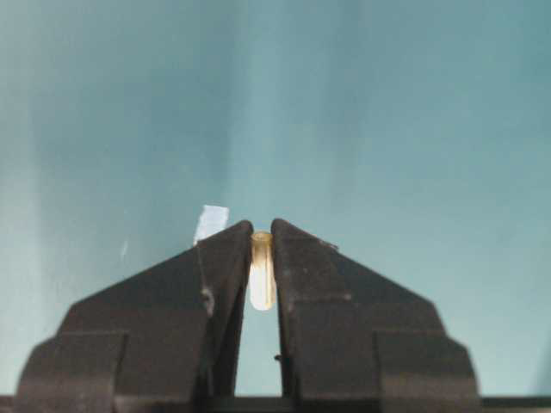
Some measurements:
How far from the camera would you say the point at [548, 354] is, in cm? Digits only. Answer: 27
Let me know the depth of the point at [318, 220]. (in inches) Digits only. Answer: 9
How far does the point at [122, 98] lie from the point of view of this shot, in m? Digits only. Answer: 0.21
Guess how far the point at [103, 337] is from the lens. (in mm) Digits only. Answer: 81
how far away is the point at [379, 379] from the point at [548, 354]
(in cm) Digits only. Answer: 23
